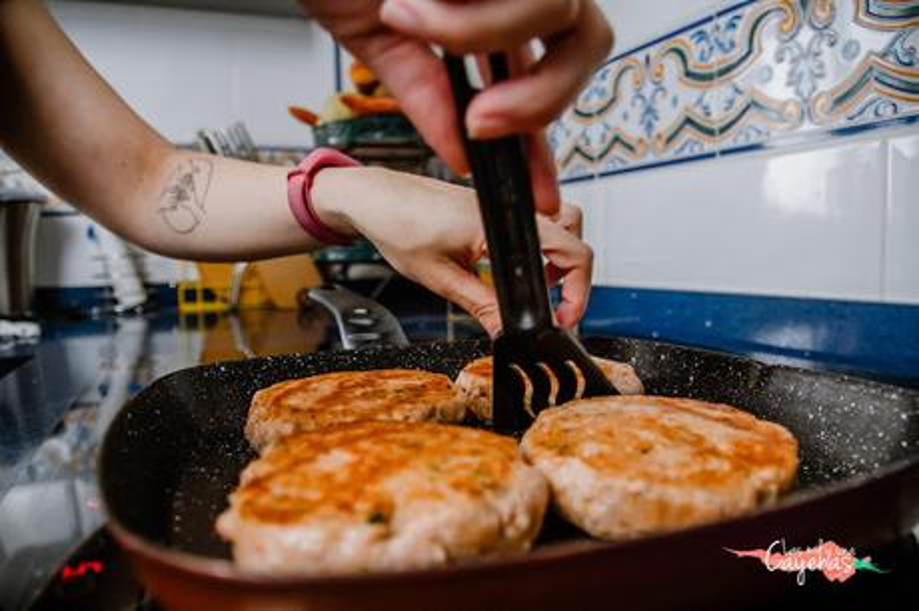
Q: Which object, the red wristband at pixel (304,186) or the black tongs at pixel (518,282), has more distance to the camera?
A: The red wristband.
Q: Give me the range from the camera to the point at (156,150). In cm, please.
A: 70.4 centimeters.
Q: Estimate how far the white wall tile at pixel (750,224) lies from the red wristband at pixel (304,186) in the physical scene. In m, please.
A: 0.391 meters.
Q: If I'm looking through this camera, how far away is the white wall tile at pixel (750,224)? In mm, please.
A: 809 millimeters.
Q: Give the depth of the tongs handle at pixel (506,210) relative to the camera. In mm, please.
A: 450 millimeters.
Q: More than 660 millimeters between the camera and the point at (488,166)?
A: No.
